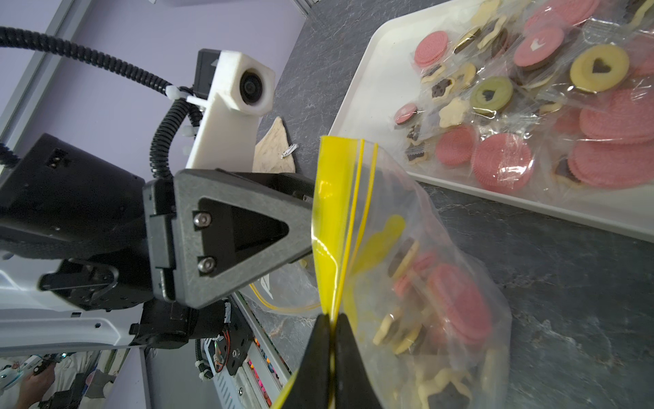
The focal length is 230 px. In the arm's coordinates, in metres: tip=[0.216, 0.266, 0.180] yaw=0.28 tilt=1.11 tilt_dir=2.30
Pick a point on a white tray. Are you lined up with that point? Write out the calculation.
White tray: at (385, 86)
Where the gripper would land if lowered vertically: (451, 328)
Error right in the picture ≈ -0.023 m
Error up in the picture ≈ 0.308 m
Picture right, in the arm's axes = (cos(yaw), sin(yaw)) = (cos(0.28), sin(0.28)) = (0.961, 0.276)
Picture up, in the arm's axes = (-sin(yaw), cos(yaw)) = (-0.276, 0.961)
Move = error right × picture right + error up × picture up = -0.023 × (0.961, 0.276) + 0.308 × (-0.276, 0.961) = (-0.107, 0.290) m
New position = tip + move = (0.216, 0.266) + (-0.107, 0.290) = (0.109, 0.556) m
Distance to move = √((-0.107)² + 0.290²) = 0.309 m
Lined up (within 0.02 m)? 0.309 ≥ 0.02, so no
